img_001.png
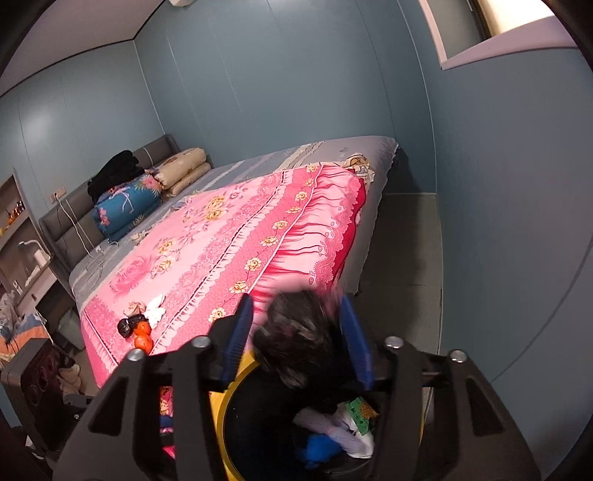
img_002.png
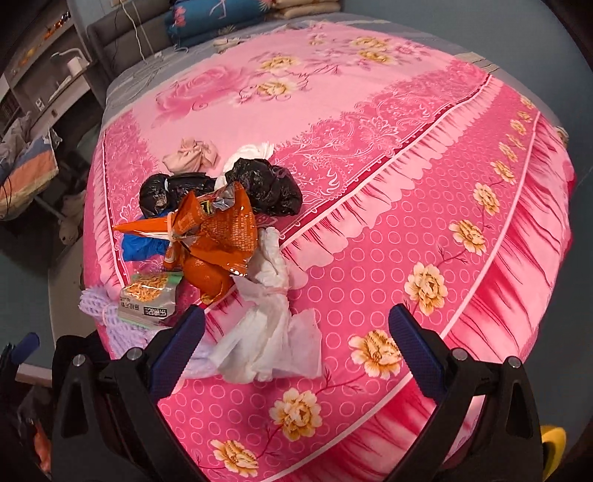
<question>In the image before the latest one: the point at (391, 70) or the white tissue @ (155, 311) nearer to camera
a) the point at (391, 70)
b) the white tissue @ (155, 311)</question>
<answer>b</answer>
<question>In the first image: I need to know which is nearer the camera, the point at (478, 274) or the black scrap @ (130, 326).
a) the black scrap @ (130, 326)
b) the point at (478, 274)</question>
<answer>b</answer>
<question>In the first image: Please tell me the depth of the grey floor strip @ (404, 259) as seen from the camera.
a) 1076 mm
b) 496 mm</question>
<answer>a</answer>
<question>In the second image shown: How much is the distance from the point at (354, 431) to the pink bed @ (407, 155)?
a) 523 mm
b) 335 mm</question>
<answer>b</answer>
